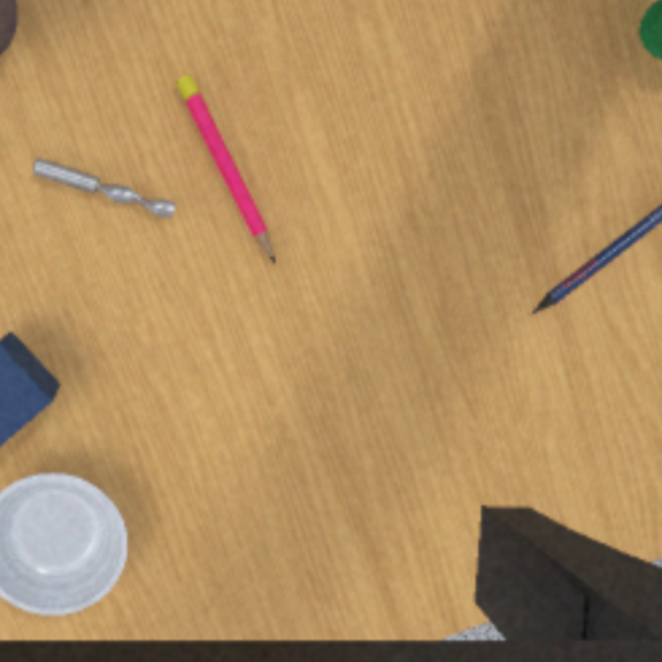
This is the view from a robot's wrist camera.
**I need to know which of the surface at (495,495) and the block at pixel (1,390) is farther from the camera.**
the surface at (495,495)

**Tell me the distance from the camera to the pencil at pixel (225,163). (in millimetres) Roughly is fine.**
roughly 384 mm

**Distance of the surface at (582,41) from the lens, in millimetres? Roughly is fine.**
roughly 426 mm

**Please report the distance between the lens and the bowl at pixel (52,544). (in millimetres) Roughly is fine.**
roughly 395 mm

